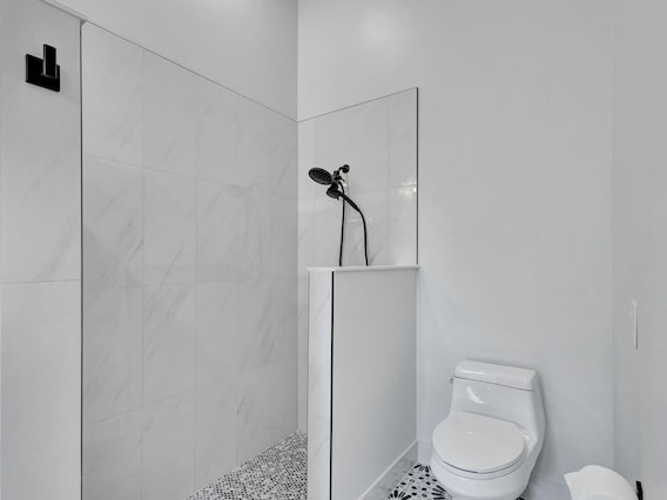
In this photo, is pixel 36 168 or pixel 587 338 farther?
pixel 587 338

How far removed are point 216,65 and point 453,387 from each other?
2.19m

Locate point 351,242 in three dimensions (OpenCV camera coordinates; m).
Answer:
(0.12, -0.05, 2.46)

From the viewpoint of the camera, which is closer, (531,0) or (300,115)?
(531,0)

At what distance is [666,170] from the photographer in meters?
0.65

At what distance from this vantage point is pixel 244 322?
7.36 ft

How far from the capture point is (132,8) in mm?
1705

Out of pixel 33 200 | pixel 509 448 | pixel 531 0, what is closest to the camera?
pixel 33 200

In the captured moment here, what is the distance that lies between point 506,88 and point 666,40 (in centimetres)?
146

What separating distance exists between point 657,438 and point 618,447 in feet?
3.51

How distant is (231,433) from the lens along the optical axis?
2.14 metres

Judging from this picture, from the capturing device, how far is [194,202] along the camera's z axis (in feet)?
6.42

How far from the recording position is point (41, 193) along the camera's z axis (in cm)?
88

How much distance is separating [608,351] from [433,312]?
0.81m

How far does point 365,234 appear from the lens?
7.88 ft

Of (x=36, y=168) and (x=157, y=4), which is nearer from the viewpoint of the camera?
(x=36, y=168)

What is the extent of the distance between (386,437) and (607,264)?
1.34 metres

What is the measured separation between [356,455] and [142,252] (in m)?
1.37

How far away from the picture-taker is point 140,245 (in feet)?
5.65

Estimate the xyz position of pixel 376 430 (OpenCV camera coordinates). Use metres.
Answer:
(0.21, 0.90, 1.88)

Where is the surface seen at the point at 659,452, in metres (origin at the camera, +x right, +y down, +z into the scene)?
(0.61, 0.38, 0.72)

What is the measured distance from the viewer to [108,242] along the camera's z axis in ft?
5.28

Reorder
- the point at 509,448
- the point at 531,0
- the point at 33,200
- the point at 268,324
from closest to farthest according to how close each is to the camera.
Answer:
the point at 33,200
the point at 509,448
the point at 531,0
the point at 268,324
